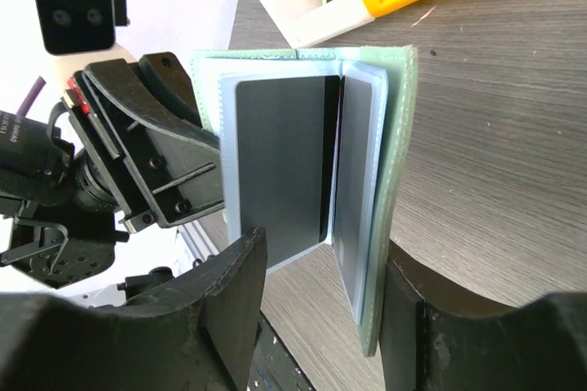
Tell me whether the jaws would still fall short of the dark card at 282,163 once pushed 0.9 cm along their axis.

Yep.

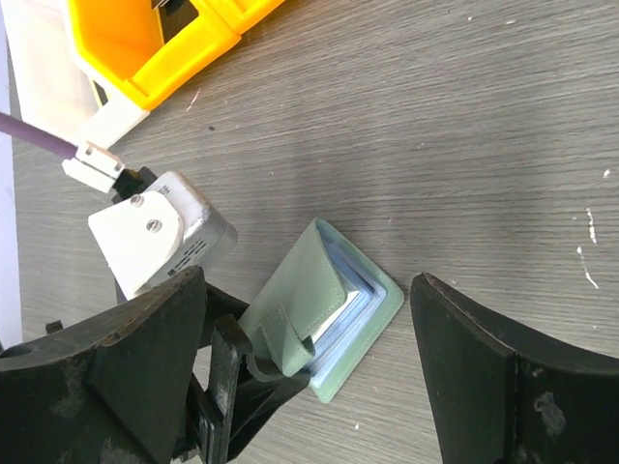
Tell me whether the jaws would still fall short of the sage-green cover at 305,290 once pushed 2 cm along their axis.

Yep.

